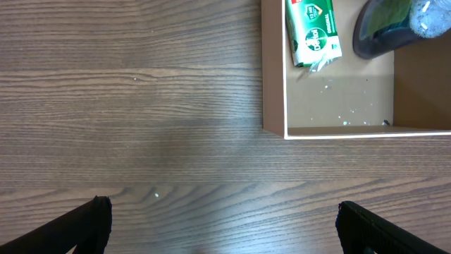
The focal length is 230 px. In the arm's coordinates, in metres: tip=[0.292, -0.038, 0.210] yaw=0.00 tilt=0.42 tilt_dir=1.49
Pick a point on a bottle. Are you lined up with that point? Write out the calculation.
Bottle: pixel (397, 22)
Spot straight below the gripper: (219, 145)
Gap right in the picture ≈ 0.179 m
Gap up in the picture ≈ 0.138 m
Picture right, in the arm's axes = (cos(yaw), sin(yaw)) = (cos(0.00), sin(0.00)) = (1.000, 0.000)
Picture up, in the arm's axes = (-sin(yaw), cos(yaw)) = (0.000, 1.000)
Move = gap right · picture right + gap up · picture up = 0.179 · (1.000, 0.000) + 0.138 · (0.000, 1.000) = (0.179, 0.138) m
Target = tip + move = (0.292, -0.038) + (0.179, 0.138) = (0.471, 0.100) m
Length of the move = √(0.179² + 0.138²) = 0.226 m
Lined up (within 0.02 m)? 0.226 ≥ 0.02, so no
